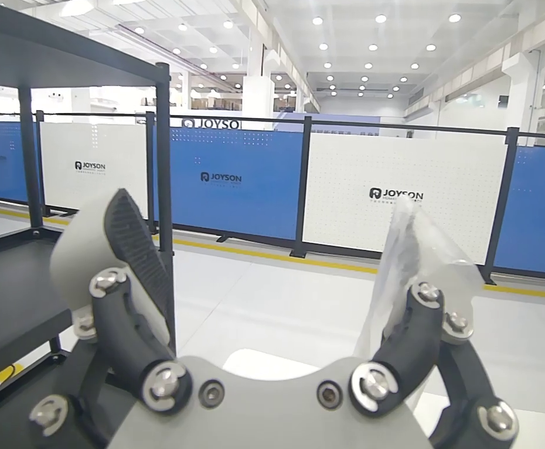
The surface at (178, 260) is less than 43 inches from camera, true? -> no
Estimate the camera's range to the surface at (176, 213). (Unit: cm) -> Estimated at 267.8 centimetres.
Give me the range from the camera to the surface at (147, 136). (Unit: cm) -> Close to 248.8 centimetres.
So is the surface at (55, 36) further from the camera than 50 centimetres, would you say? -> no
